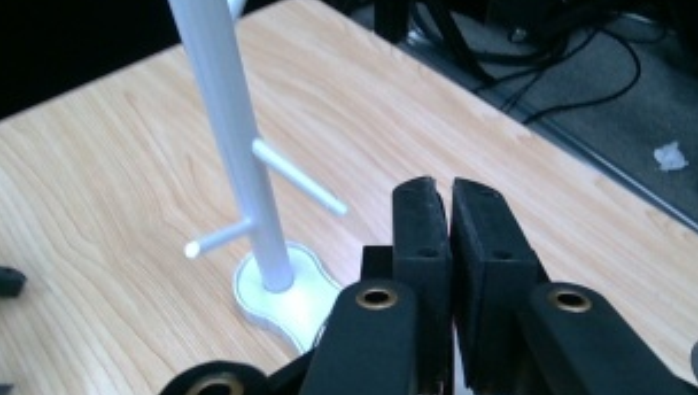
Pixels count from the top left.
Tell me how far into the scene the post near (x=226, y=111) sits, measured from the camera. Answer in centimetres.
21.6 cm
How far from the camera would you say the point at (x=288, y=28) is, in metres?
0.551 m
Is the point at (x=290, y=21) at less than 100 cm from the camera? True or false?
true
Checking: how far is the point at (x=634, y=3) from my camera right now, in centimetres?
169.2 cm
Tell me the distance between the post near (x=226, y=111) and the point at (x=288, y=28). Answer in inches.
14.4 in
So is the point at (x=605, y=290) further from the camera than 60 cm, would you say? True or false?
false
